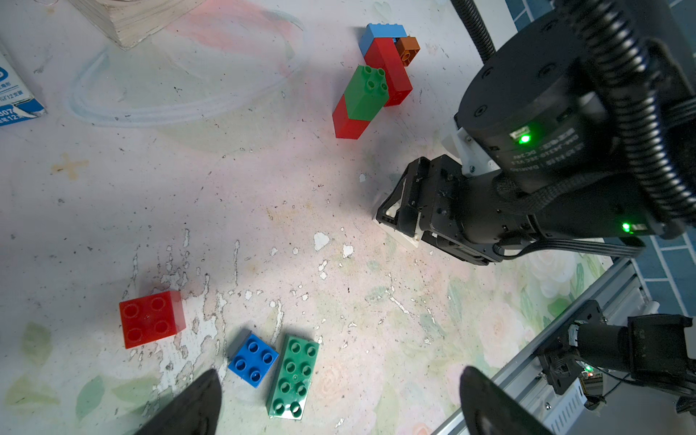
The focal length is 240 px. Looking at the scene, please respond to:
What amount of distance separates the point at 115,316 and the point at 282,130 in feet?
0.753

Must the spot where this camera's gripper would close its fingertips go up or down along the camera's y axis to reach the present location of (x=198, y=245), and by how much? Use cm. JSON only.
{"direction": "up", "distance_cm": 3.9}

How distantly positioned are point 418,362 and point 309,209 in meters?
0.219

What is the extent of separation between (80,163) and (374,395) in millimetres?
352

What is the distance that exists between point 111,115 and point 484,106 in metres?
0.308

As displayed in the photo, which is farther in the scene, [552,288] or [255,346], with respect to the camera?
[552,288]

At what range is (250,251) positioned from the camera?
250 mm

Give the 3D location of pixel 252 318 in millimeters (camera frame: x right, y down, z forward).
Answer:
(-86, 78, 240)

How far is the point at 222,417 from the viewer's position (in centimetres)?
21.5

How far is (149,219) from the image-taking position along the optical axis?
22.3cm

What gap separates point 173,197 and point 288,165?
0.388 ft

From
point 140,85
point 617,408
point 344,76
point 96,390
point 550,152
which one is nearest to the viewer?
point 550,152

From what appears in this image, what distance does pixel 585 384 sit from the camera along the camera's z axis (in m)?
0.402

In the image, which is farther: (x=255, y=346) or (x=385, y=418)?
(x=385, y=418)

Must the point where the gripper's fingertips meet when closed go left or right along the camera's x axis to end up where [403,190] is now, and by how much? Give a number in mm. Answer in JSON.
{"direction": "right", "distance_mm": 60}

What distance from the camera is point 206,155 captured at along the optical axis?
25.2cm

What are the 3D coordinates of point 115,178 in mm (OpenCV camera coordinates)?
(-202, -46, 220)

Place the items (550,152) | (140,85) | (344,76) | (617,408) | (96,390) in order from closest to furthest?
1. (550,152)
2. (96,390)
3. (140,85)
4. (344,76)
5. (617,408)

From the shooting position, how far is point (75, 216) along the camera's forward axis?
8.04 inches

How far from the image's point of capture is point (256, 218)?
25.8cm

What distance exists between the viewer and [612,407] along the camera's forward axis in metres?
0.419

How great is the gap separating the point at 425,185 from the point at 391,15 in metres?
0.342

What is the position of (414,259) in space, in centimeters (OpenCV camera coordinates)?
(9.9, 3.3, 32.5)

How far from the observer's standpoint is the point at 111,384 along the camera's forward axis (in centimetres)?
19.3

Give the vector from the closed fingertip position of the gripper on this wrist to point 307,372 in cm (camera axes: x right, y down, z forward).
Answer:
(-3.1, 7.2, 13.4)

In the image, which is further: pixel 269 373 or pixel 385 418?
pixel 385 418

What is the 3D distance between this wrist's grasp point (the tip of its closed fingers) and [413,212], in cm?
15.6
